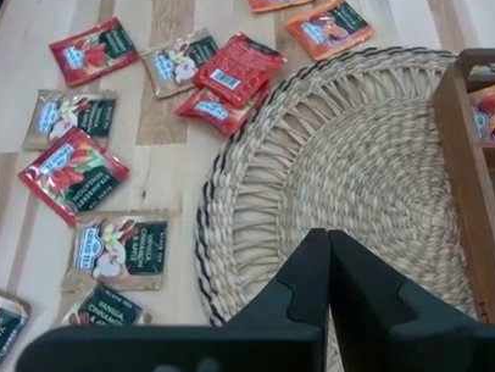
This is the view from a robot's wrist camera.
To tow the red tea sachet @ x=96, y=51 over to the orange peach tea sachet @ x=329, y=29, which way should the robot drag it, left or right? Right
If something is placed just left of the orange peach tea sachet @ x=329, y=29 in the picture, is it on the side of the orange peach tea sachet @ x=329, y=29 that faces the red tea sachet @ x=96, y=51? Yes
